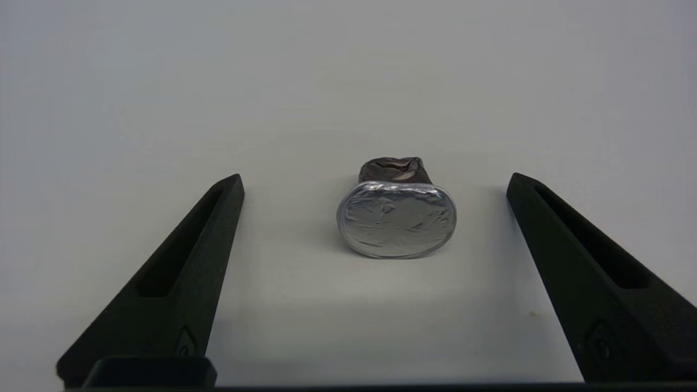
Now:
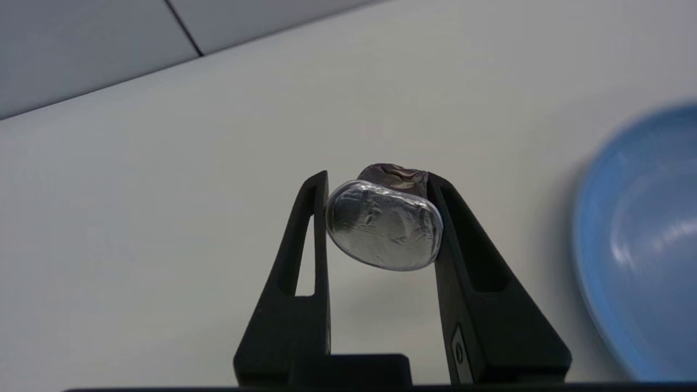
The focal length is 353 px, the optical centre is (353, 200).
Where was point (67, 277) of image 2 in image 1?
[24, 240]
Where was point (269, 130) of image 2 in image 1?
[420, 80]
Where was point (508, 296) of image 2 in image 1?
on the gripper
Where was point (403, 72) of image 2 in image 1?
[651, 47]
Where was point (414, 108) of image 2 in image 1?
[670, 111]
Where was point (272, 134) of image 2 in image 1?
[425, 87]
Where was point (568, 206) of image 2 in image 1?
out of view
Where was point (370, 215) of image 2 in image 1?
moved
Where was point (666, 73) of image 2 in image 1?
out of view
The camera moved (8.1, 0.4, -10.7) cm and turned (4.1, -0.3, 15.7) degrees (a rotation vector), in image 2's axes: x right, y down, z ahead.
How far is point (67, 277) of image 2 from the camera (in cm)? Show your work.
Same point in image 1: (24, 240)
Lens distortion: small
Corrected for the turn = (24, 240) rotated by (-4.1, 0.3, -15.7) degrees = (48, 354)
Parallax in y = 354 - 277 = 77 px
Pixels from centre = 354 - 200 = 154 px
Depth = (focal length × move down - pixels from centre × move ahead) / parallax = (353 × 0.4 - 154 × (-10.7)) / 77 = (141.2 - (-1647.8)) / 77 = 1789 / 77 = 23.2 cm
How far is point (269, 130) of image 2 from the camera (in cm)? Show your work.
Same point in image 1: (420, 80)
Lens distortion: small
Corrected for the turn = (420, 80) rotated by (-4.1, 0.3, -15.7) degrees = (390, 94)
Parallax in x = 390 - 269 = 121 px
Pixels from centre = 390 - 353 = 37 px
Depth = (focal length × move right - pixels from centre × move ahead) / parallax = (353 × 8.1 - 37 × (-10.7)) / 121 = (2859.3 - (-395.9)) / 121 = 3255.2 / 121 = 26.9 cm
